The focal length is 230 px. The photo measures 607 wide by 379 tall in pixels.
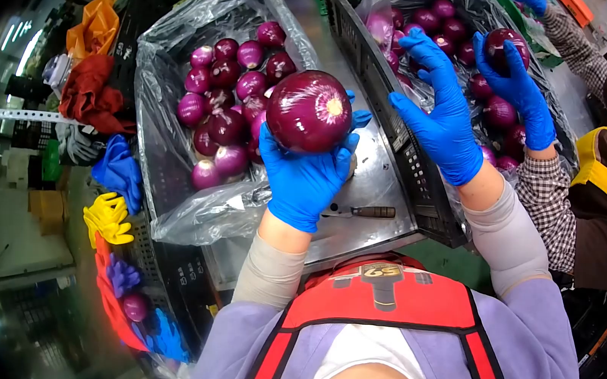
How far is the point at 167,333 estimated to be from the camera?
1.433 feet

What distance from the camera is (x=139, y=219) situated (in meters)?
0.469

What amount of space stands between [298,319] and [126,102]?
610mm

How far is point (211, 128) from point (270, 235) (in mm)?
286

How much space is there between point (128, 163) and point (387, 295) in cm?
60.3

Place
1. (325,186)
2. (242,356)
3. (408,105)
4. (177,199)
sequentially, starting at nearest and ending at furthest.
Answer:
(242,356) < (408,105) < (325,186) < (177,199)

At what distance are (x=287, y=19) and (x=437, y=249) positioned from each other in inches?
60.73

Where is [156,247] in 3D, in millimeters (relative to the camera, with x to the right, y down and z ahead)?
(-347, 133, 461)

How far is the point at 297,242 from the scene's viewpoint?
0.307 meters

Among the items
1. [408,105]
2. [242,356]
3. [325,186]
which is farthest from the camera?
[325,186]

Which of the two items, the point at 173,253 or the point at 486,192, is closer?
the point at 486,192

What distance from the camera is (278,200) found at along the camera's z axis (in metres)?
0.288

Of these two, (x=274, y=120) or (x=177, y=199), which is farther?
(x=177, y=199)

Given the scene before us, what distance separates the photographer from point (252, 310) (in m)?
0.293

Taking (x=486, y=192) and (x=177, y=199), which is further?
(x=177, y=199)

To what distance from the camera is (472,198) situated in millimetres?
217

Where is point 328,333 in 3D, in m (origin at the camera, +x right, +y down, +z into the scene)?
(0.023, 0.142, 0.198)

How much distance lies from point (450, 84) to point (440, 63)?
0.024m

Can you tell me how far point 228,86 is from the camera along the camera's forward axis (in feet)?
1.839

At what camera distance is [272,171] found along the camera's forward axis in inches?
10.61

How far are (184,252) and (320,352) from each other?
494mm

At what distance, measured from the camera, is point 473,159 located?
0.200m

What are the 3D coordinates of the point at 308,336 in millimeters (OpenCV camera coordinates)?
(4, 144, 196)
